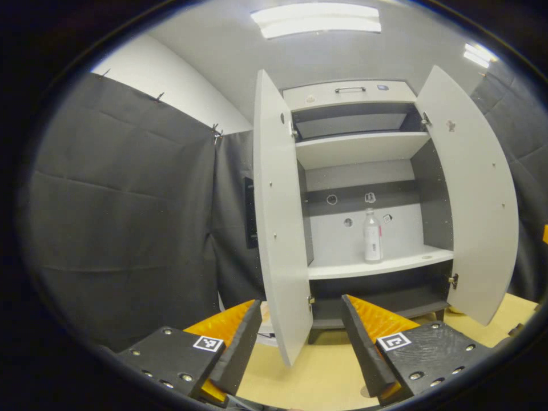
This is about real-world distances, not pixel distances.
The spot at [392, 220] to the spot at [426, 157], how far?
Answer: Just about 358 millimetres.
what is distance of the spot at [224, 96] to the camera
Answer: It's roughly 2391 millimetres from the lens.
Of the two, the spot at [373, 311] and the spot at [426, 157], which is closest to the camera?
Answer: The spot at [373, 311] is closer.
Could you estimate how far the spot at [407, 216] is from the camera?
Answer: That's 671 millimetres.
